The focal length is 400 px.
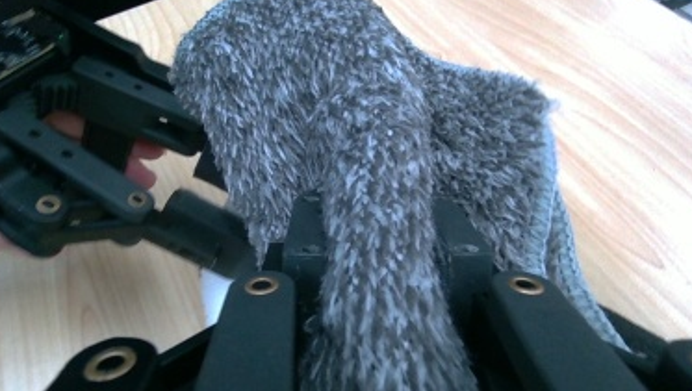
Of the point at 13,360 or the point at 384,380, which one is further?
the point at 13,360

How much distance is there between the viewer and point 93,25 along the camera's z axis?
0.485 ft

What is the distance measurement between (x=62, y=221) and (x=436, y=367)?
104mm

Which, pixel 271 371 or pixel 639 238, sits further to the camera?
pixel 639 238

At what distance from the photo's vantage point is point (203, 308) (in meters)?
0.21

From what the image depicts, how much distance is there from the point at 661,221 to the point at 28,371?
35.6 centimetres

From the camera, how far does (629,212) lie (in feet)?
0.78

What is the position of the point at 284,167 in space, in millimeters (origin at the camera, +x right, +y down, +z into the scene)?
(-16, -7, 104)

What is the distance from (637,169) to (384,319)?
0.26 metres

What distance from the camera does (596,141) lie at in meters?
0.26

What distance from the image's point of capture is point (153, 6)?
1.177 feet

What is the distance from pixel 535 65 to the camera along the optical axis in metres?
0.30

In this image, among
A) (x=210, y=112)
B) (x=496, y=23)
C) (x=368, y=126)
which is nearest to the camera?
(x=368, y=126)

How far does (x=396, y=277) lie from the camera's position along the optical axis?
7.2 centimetres

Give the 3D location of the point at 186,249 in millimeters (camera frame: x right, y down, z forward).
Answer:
(-54, 18, 135)

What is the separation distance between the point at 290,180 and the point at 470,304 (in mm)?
52

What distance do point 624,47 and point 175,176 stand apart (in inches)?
13.47

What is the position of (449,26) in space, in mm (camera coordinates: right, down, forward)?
(84, -137, 329)

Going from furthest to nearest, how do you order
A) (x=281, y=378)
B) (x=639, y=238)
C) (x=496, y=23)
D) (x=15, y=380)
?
(x=496, y=23), (x=639, y=238), (x=15, y=380), (x=281, y=378)

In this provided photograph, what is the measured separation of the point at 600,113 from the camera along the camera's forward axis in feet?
0.91

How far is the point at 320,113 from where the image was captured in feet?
0.33

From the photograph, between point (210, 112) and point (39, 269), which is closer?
point (210, 112)
